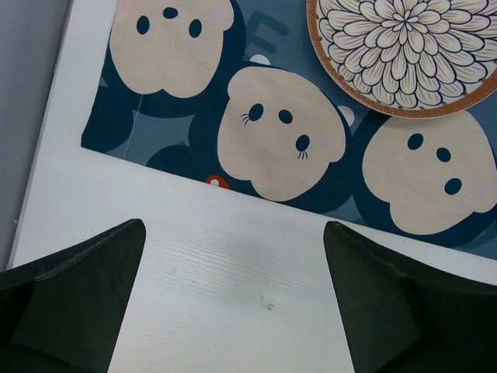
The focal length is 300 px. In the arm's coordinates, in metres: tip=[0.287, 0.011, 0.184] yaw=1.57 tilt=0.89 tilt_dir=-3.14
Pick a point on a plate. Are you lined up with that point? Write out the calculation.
Plate: at (413, 58)
Going straight down, the gripper lands at: (242, 209)
Error right in the image ≈ 0.171 m
Error up in the image ≈ 0.152 m
Image right, in the arm's axes = (cos(yaw), sin(yaw)) = (cos(1.57), sin(1.57)) = (0.001, 1.000)
Image up, in the arm's axes = (-sin(yaw), cos(yaw)) = (-1.000, 0.001)
Move = error right × image right + error up × image up = 0.171 × (0.001, 1.000) + 0.152 × (-1.000, 0.001) = (-0.152, 0.171) m
Target = tip + move = (0.287, 0.011) + (-0.152, 0.171) = (0.135, 0.182) m
Distance to move = √((-0.152)² + 0.171²) = 0.229 m
Lined up (within 0.02 m)? 0.229 ≥ 0.02, so no
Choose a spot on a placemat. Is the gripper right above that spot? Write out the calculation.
Placemat: at (216, 95)
Going straight down, the gripper lands at: (242, 209)
Error right in the image ≈ -0.028 m
Error up in the image ≈ 0.119 m
Image right, in the arm's axes = (cos(yaw), sin(yaw)) = (cos(1.57), sin(1.57)) = (0.001, 1.000)
Image up, in the arm's axes = (-sin(yaw), cos(yaw)) = (-1.000, 0.001)
Move = error right × image right + error up × image up = -0.028 × (0.001, 1.000) + 0.119 × (-1.000, 0.001) = (-0.119, -0.028) m
Target = tip + move = (0.287, 0.011) + (-0.119, -0.028) = (0.168, -0.017) m
Distance to move = √((-0.119)² + (-0.028)²) = 0.122 m
Lined up (within 0.02 m)? 0.122 ≥ 0.02, so no
